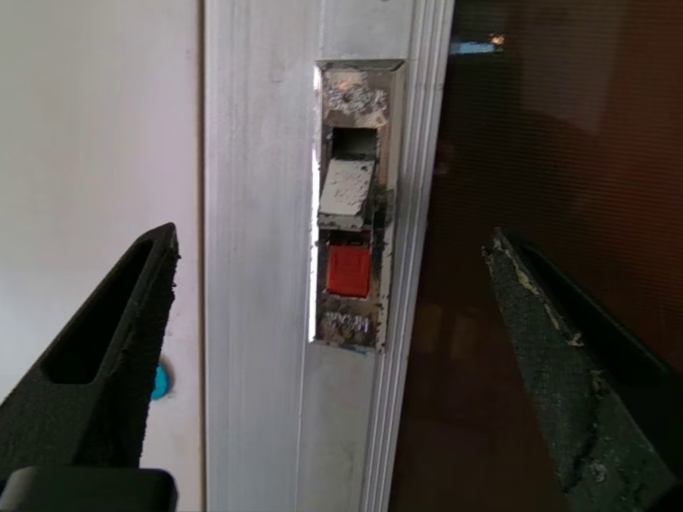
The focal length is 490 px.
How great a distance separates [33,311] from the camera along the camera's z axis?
483 millimetres

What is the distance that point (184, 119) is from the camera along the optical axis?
0.384 metres

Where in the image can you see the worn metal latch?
[349, 206]

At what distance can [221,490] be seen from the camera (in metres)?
0.182

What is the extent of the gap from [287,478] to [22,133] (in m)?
0.427

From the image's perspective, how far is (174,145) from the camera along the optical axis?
0.393 meters

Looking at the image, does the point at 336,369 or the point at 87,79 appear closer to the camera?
the point at 336,369

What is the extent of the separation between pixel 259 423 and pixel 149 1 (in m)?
0.344

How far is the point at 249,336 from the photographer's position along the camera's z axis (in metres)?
0.164

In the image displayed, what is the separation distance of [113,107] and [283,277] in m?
0.326

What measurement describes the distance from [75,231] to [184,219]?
0.125 meters

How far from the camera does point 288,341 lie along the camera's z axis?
0.160 metres

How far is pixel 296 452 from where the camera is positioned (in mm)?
169

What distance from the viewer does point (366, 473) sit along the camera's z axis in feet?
0.530

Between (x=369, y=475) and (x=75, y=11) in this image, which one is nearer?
(x=369, y=475)

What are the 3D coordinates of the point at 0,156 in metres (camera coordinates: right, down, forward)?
(-0.334, -0.097, 0.443)

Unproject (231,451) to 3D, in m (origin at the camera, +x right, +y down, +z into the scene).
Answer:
(-0.041, 0.072, 0.177)
